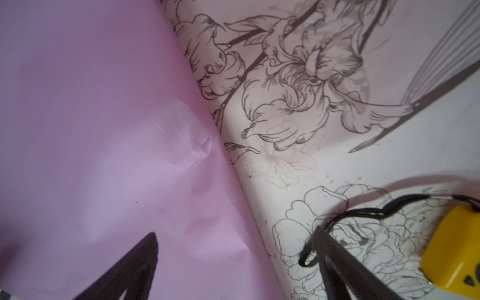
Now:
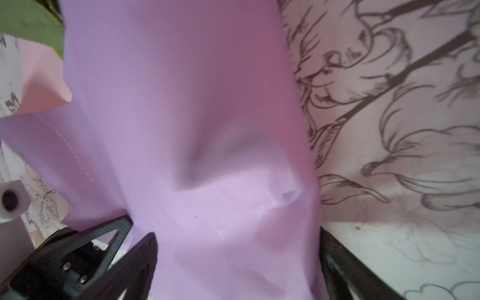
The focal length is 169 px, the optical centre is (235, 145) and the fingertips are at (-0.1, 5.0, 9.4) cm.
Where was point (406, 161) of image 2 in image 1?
[260, 125]
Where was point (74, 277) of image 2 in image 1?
out of view
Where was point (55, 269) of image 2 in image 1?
out of view
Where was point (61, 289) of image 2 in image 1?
out of view
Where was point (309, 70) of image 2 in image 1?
[198, 77]
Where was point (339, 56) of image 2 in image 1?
[212, 67]
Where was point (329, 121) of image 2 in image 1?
[217, 107]
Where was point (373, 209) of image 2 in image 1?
[253, 160]
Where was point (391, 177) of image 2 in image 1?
[256, 136]
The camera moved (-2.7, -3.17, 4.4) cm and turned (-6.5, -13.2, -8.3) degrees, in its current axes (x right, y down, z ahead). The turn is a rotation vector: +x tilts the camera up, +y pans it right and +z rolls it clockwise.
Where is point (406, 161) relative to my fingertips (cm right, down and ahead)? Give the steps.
Match in image 1: (260, 125)
Lens distortion: small
Without the rotation = (260, 125) rotated by (6.5, 13.2, 8.3) degrees = (307, 110)
Disparity in x = 307 - 406 = -99 px
Pixels from centre = 307 - 235 = 72 px
Depth = (focal length * move right - pixels from centre * move ahead) / disparity = (169 * (-2.7) - 72 * 4.4) / (-99) = (-456.3 - 316.8) / (-99) = -773.1 / (-99) = 7.8 cm
Right of the camera = (x - centre x) * depth / focal length = (406 - 235) * 7.8 / 169 = 7.9 cm
Down from the camera = (y - centre y) * depth / focal length = (161 - 145) * 7.8 / 169 = 0.7 cm
Offset = (right, down, depth) - fingertips = (7.9, 0.7, 7.8) - (-0.1, 5.0, 9.4) = (8.0, -4.3, -1.6) cm
Between the fingers? no
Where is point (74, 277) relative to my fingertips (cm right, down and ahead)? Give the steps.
Match in image 1: out of view, so can't triangulate
Estimated depth: about 17.1 cm
Right of the camera: about -16.3 cm
Down from the camera: about 12.5 cm
Offset = (right, down, depth) - fingertips = (-16.3, 12.5, 17.1) - (-0.1, 5.0, 9.4) = (-16.2, 7.5, 7.7) cm
Between the fingers? no
